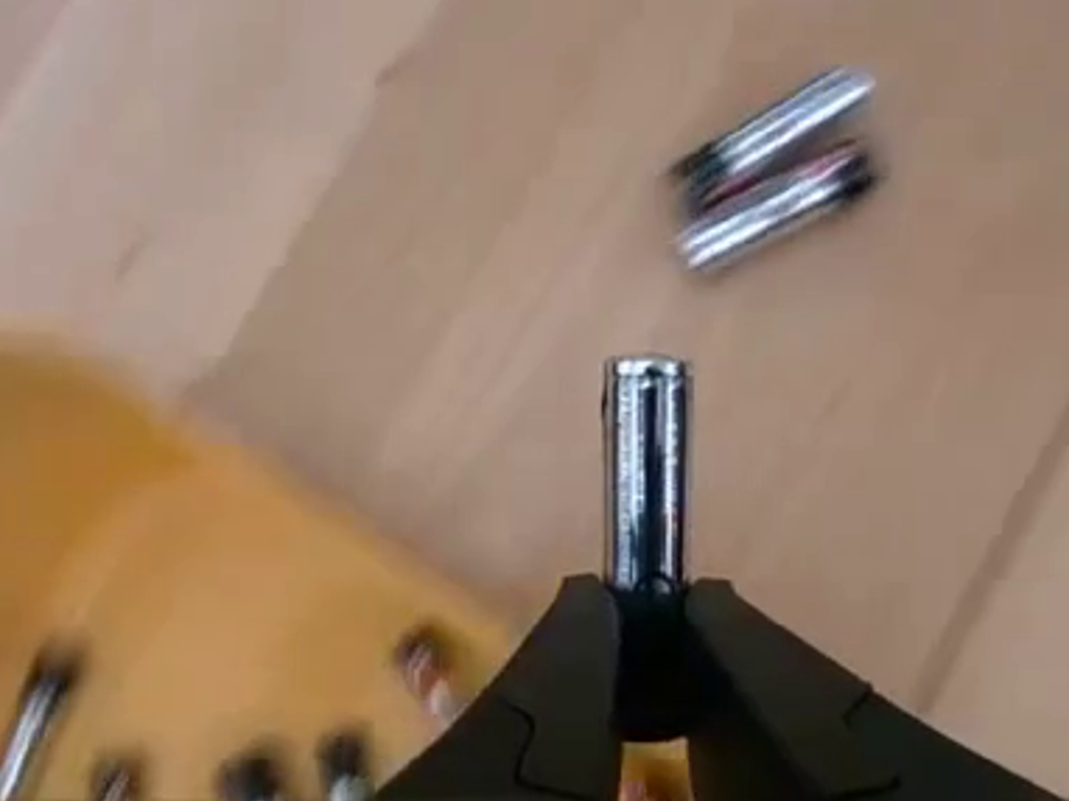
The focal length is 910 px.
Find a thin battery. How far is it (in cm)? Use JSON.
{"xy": [717, 172], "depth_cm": 21.4}
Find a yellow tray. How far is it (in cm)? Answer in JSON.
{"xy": [29, 511], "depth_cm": 20.4}
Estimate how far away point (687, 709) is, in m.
0.09
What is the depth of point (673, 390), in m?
0.10
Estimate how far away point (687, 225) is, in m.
0.22
